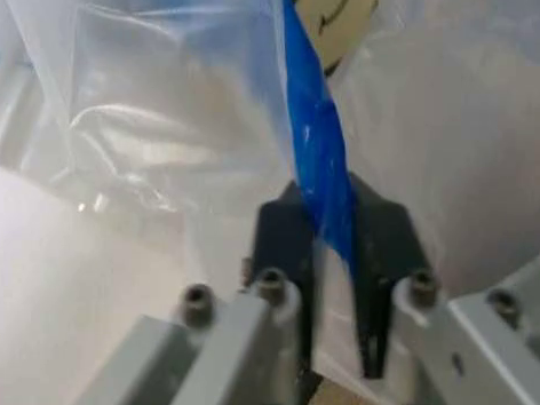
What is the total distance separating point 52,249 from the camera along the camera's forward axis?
0.31m

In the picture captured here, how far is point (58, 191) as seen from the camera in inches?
11.30

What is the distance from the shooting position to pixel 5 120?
253 mm

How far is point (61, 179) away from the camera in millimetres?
283

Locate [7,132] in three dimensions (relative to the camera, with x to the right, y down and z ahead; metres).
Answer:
(-0.173, -0.035, 0.256)

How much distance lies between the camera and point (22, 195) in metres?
0.28

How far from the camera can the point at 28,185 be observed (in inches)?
11.01

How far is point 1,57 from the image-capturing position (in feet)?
0.77

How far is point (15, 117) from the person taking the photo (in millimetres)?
255

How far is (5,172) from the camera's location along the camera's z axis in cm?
27.0
